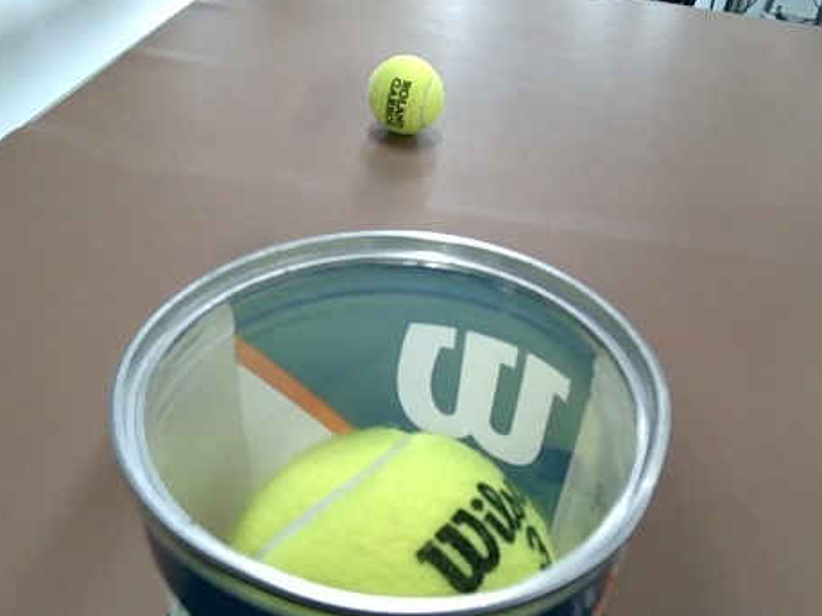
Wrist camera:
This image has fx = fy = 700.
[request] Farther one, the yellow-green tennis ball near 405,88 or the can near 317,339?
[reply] yellow-green tennis ball
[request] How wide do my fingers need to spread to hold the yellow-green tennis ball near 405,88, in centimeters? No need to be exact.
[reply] 7
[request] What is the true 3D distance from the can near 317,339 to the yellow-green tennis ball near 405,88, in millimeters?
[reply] 522
